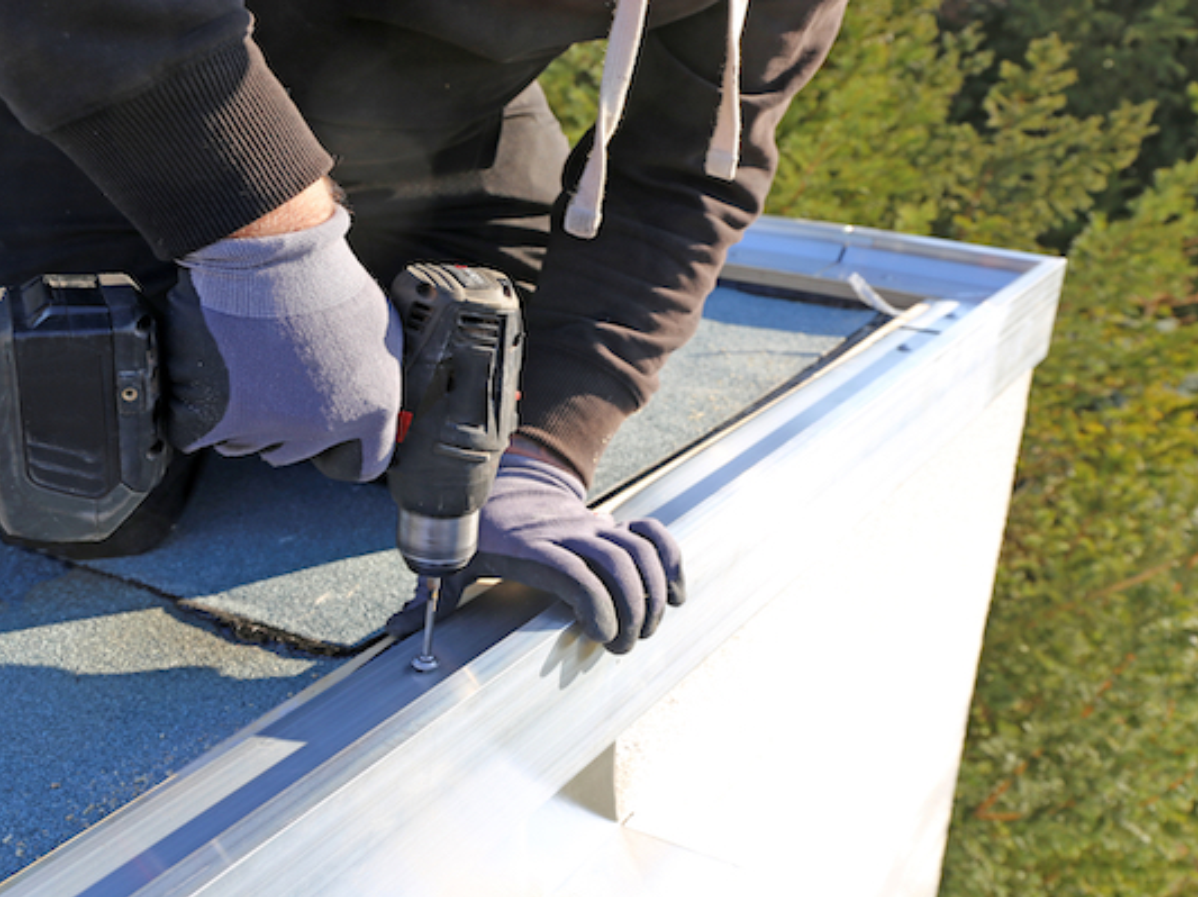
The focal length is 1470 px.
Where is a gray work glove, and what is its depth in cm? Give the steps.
Position in the image: (567, 556)
Edge pixels: (479, 536), (684, 583)
Span in the image = sqrt((684 - 479)^2 + (583 - 536)^2) = 210 px
Actual span ≈ 9.3 cm
Depth = focal length * actual span / span in the image = 1470 * 9.3 / 210 = 65.1 cm
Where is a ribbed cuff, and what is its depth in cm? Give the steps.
Position in the image: (198, 151)
Edge pixels: (86, 171), (311, 131)
Span in the image = sqrt((311 - 86)^2 + (171 - 131)^2) = 229 px
Actual span ≈ 8.5 cm
Depth = focal length * actual span / span in the image = 1470 * 8.5 / 229 = 54.6 cm
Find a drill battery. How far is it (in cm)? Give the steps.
Position in the image: (68, 405)
Edge pixels: (64, 275), (73, 540)
Span in the image = sqrt((73 - 64)^2 + (540 - 275)^2) = 265 px
Actual span ≈ 10.4 cm
Depth = focal length * actual span / span in the image = 1470 * 10.4 / 265 = 57.7 cm
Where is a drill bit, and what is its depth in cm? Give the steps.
Position in the image: (428, 621)
Edge pixels: (423, 671), (432, 578)
Span in the image = sqrt((432 - 423)^2 + (671 - 578)^2) = 93 px
Actual span ≈ 3.9 cm
Depth = focal length * actual span / span in the image = 1470 * 3.9 / 93 = 61.6 cm
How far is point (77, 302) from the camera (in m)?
0.57
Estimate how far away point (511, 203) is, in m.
0.88
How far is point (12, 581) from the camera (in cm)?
71.3
